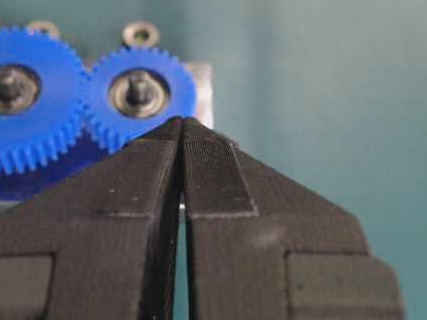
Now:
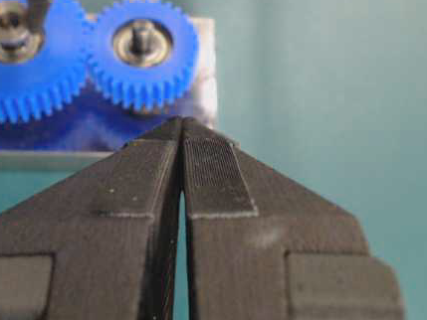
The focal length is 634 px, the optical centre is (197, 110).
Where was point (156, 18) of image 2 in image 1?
[153, 68]
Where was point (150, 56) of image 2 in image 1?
[147, 106]
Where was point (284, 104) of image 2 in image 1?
[282, 150]
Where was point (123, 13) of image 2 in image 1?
[120, 63]
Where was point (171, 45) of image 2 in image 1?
[168, 94]
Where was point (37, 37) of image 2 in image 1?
[33, 87]
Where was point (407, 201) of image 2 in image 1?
[409, 249]
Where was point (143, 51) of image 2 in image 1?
[140, 101]
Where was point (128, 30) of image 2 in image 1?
[125, 80]
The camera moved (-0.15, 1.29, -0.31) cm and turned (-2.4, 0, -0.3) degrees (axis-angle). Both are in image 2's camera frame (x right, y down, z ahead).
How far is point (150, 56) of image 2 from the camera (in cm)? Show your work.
In image 1: (147, 106)
Lens distortion: small
Corrected for the turn = (147, 106) rotated by (2.4, 0, 0.3) degrees = (147, 79)
Parallax in y = 79 − 56 = 23 px
Pixels from centre = 79 − 110 = -31 px
Depth = (focal length × move down − pixels from centre × move ahead) ÷ parallax = (634 × 1.29 − (-31) × (-0.31)) ÷ 23 = (817.86 − 9.61) ÷ 23 = 808.25 ÷ 23 = 35.1 cm
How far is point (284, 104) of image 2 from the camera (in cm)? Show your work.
In image 1: (282, 150)
Lens distortion: small
Corrected for the turn = (282, 150) rotated by (2.4, 0, 0.3) degrees = (282, 124)
Parallax in y = 124 − 104 = 20 px
Pixels from centre = 124 − 110 = 14 px
Depth = (focal length × move down − pixels from centre × move ahead) ÷ parallax = (634 × 1.29 − 14 × (-0.31)) ÷ 20 = (817.86 − (-4.34)) ÷ 20 = 822.2 ÷ 20 = 41.1 cm
